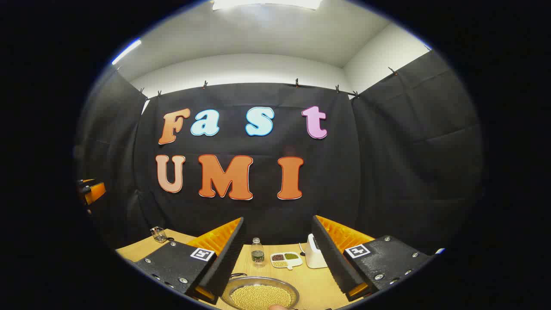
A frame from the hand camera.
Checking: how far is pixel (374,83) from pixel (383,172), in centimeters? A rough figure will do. about 133 centimeters
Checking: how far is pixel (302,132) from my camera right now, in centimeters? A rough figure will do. about 95 centimeters
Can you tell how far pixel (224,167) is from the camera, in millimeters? about 852 millimeters
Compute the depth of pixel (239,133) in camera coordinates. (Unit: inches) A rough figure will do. about 35 inches
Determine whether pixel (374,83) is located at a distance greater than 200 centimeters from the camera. no
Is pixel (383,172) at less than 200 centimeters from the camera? yes
